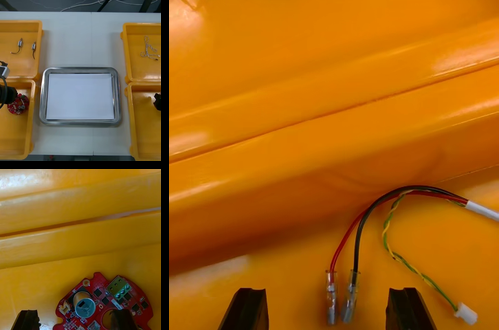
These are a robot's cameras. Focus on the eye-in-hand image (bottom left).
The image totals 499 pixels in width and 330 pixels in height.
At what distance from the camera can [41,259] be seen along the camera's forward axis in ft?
0.252

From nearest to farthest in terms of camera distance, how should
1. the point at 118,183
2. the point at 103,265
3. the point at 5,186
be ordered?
the point at 118,183 < the point at 5,186 < the point at 103,265

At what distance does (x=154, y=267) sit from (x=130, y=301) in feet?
0.124

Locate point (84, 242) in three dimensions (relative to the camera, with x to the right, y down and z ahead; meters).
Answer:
(0.002, -0.003, 0.076)

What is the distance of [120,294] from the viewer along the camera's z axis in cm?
13.6

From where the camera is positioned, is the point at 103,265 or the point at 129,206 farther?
the point at 103,265

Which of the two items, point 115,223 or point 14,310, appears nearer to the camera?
point 115,223

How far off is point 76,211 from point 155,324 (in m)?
0.147

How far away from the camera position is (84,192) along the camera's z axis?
70mm

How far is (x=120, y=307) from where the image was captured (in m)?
0.152

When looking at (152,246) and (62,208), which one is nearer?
(62,208)

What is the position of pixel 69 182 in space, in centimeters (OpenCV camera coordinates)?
(-0.9, -5.4, 12.8)

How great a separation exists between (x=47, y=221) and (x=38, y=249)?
0.014 m

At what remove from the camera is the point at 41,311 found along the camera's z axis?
0.154m

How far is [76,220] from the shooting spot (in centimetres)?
7.3

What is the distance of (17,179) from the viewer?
126 millimetres

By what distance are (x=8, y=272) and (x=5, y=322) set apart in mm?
49

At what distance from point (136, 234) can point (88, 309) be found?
0.253ft

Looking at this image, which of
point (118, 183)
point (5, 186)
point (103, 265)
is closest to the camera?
point (118, 183)

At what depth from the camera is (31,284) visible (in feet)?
0.485

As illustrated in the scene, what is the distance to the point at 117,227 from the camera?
0.075 metres

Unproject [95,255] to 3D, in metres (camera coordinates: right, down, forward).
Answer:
(0.013, 0.005, 0.145)

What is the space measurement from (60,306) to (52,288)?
0.019m
